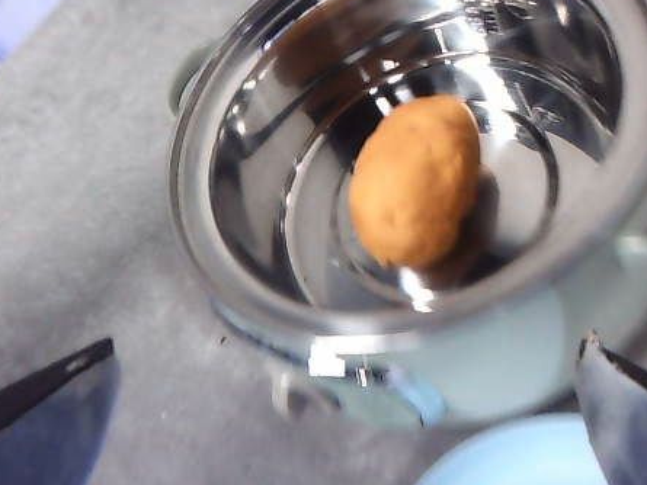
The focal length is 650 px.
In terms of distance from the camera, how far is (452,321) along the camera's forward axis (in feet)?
0.775

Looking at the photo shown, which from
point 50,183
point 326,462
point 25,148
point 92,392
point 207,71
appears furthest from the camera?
point 25,148

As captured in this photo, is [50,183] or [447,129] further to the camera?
[50,183]

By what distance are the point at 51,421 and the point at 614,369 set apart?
95 millimetres

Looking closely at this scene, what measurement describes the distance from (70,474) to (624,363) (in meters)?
0.098

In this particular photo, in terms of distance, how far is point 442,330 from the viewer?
9.35 inches

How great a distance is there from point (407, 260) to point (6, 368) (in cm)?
34.8

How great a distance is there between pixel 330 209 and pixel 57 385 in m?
0.298

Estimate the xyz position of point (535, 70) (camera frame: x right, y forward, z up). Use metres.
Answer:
(0.116, 0.353, 0.094)

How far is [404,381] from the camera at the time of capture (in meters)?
0.266

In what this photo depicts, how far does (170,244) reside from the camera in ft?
1.635

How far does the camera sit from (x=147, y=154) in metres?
0.556

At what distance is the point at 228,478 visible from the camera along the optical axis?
394 mm

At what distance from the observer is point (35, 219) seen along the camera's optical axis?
57.5cm

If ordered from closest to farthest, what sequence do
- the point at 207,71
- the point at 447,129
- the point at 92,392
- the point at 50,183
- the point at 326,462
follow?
1. the point at 92,392
2. the point at 447,129
3. the point at 207,71
4. the point at 326,462
5. the point at 50,183

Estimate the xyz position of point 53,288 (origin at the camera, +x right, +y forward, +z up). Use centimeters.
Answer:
(-21.3, 52.8, -3.6)

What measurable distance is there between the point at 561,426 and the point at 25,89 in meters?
0.605

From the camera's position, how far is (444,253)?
332 millimetres

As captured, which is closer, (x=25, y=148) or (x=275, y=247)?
(x=275, y=247)

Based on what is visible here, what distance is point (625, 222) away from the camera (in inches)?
9.17

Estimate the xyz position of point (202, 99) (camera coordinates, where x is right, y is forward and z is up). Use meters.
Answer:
(-0.063, 0.347, 0.076)

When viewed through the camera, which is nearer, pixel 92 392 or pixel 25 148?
pixel 92 392

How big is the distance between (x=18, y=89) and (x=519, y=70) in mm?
533
